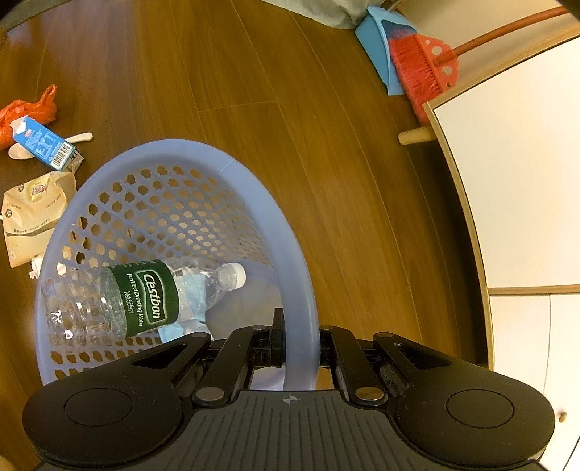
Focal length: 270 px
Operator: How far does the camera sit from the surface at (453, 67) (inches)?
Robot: About 18.3 inches.
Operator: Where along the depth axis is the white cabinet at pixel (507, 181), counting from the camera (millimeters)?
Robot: The camera is 359 millimeters from the white cabinet at pixel (507, 181).
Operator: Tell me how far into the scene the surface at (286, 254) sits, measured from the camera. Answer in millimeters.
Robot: 96 millimeters.
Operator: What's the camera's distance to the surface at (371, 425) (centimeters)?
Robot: Depth: 4.7 centimeters.
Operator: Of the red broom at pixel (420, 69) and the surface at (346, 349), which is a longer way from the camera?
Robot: The farther one is the red broom at pixel (420, 69).
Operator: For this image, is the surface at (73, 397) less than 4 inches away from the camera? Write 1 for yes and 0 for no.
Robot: 1
